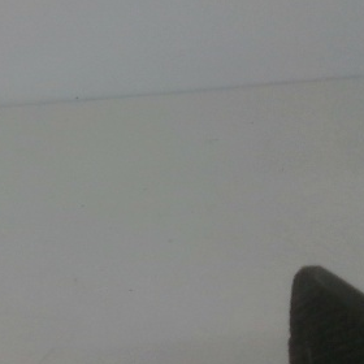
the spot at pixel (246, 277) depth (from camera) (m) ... 0.371
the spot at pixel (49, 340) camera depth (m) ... 0.324
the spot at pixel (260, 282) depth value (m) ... 0.366
